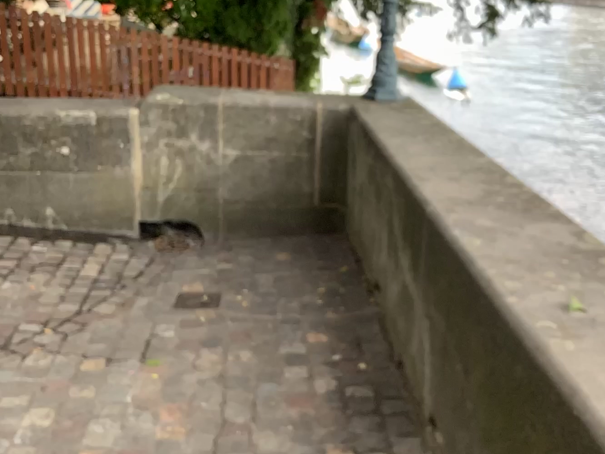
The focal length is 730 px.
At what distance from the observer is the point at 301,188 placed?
436cm

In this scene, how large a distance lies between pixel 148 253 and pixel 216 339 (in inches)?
47.2

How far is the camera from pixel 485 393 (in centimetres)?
174

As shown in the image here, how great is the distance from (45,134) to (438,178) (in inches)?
96.3

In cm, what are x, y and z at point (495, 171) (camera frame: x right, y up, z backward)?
(77, 22, -288)

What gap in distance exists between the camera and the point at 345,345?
301 cm

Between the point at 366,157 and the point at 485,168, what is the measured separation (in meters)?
0.76

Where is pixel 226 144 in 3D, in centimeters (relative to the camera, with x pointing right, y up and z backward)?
(-44, 48, -425)

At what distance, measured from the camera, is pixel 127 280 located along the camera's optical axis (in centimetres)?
368

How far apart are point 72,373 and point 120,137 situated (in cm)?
175

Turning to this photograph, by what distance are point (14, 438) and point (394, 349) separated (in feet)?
4.61

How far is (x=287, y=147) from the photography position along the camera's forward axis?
428 cm

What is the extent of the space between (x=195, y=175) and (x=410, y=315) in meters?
2.04

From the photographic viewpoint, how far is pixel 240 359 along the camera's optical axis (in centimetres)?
287

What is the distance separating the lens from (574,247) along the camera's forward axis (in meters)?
2.02

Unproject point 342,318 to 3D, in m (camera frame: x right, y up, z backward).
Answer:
(0.18, -0.41, -3.27)

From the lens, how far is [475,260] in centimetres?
190

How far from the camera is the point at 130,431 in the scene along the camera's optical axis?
2.40 meters
